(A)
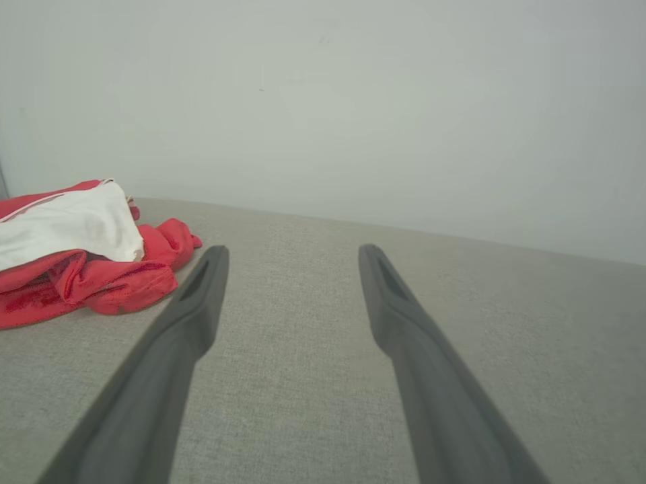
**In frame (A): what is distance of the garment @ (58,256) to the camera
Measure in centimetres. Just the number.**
24.8

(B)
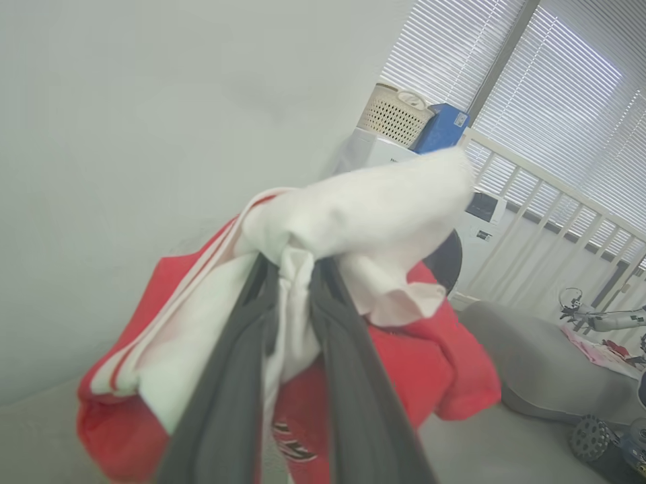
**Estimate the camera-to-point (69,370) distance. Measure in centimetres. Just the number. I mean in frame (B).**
57.8

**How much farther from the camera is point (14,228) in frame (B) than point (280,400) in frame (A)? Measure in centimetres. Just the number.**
17.0

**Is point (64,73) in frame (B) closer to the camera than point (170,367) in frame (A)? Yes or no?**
No

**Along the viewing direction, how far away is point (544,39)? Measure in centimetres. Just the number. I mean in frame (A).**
54.5

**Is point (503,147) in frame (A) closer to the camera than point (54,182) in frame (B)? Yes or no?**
No

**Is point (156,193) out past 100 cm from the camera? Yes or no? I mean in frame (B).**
No

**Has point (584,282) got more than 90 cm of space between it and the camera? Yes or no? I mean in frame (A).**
No

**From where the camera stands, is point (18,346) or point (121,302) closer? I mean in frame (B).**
point (18,346)

